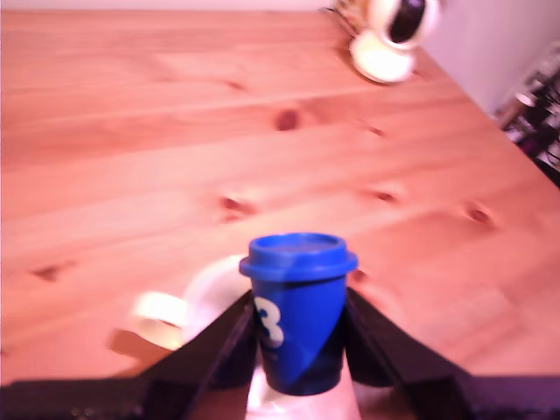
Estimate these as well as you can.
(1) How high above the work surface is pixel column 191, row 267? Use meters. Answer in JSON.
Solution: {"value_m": 0.000}
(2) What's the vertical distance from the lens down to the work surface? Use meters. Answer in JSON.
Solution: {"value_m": 0.283}
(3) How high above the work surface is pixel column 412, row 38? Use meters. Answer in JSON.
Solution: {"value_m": 0.065}
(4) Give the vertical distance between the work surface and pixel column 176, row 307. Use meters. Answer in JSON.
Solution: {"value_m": 0.070}
